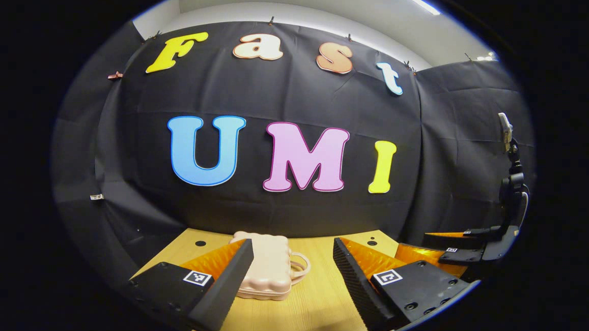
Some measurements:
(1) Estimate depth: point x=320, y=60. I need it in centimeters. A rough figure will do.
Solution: Around 65 cm.
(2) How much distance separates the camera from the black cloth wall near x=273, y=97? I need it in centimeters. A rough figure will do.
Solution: 62 cm from the camera.
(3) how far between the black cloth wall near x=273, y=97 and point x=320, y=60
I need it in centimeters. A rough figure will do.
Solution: Best guess: 35 cm.
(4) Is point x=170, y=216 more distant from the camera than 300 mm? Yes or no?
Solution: Yes.
